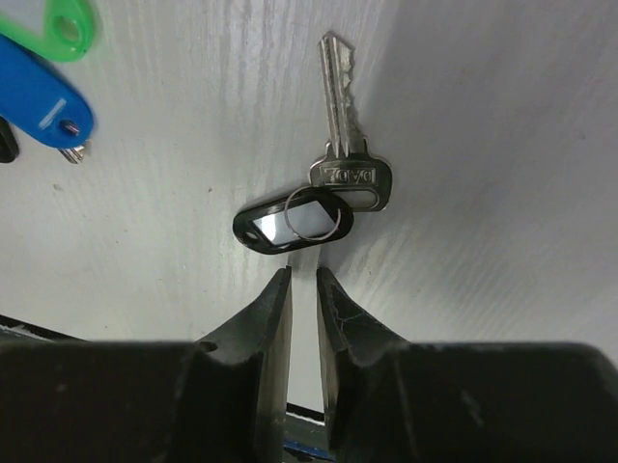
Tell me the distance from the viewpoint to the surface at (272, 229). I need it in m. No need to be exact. 0.14 m from the camera.
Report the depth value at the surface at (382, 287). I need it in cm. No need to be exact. 15 cm.
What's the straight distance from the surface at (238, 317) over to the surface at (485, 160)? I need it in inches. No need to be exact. Roughly 3 in in a straight line.
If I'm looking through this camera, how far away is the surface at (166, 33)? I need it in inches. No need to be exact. Somewhere near 4 in.
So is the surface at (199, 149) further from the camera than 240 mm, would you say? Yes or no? No.
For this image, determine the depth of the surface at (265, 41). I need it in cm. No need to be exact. Close to 9 cm.
